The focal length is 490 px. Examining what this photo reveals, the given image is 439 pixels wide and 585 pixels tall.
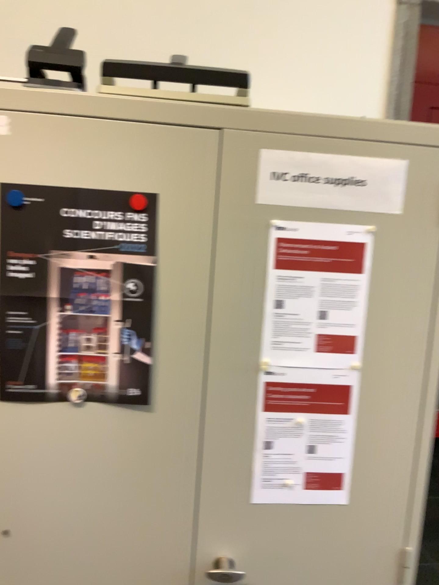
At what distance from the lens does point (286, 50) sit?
4.73 ft

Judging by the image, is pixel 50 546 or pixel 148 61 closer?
pixel 50 546

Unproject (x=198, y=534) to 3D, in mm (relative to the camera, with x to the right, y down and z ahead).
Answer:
(-42, 524, 1034)

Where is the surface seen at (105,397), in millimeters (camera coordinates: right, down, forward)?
(-226, 222, 976)

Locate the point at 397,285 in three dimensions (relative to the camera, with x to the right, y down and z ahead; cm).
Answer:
(37, 0, 101)

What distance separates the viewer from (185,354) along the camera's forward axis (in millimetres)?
987

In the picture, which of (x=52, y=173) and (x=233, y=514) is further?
(x=233, y=514)

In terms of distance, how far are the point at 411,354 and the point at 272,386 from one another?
0.30m

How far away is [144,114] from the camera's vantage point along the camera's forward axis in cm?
93

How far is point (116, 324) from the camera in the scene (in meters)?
0.96

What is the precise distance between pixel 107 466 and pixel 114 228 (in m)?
0.48

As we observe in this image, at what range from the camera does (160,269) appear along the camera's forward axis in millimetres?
962

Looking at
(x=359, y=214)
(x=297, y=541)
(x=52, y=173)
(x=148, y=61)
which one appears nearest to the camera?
(x=52, y=173)

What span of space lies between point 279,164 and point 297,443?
1.88ft

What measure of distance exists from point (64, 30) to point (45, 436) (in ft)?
2.83

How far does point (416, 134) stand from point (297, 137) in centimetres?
25

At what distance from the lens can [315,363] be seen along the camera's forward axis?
1.01 metres

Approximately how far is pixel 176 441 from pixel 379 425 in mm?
430

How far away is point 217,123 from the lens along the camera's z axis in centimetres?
94

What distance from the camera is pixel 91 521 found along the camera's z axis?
3.31 feet

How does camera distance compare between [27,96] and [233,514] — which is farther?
[233,514]

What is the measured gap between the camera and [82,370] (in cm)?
97

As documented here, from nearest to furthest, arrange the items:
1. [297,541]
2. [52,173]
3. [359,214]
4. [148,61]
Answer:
[52,173]
[359,214]
[297,541]
[148,61]
